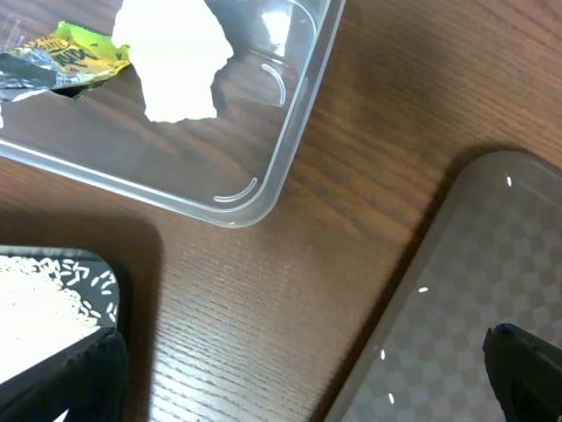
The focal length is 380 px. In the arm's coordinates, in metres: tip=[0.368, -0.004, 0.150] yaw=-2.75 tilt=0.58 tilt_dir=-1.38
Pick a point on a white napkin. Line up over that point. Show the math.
White napkin: at (170, 31)
Going straight down, the gripper lands at: (275, 289)
Gap right in the image ≈ -0.066 m
Gap up in the image ≈ 0.152 m
Image right, in the arm's axes = (cos(yaw), sin(yaw)) = (cos(-2.75), sin(-2.75)) = (-0.924, -0.382)
Image up, in the arm's axes = (-sin(yaw), cos(yaw)) = (0.382, -0.924)
Move = gap right × image right + gap up × image up = -0.066 × (-0.924, -0.382) + 0.152 × (0.382, -0.924) = (0.119, -0.115) m
New position = tip + move = (0.368, -0.004) + (0.119, -0.115) = (0.487, -0.119) m
Distance to move = √(0.119² + (-0.115)²) = 0.165 m
Lined up before moving (within 0.02 m)? 0.165 ≥ 0.02, so no
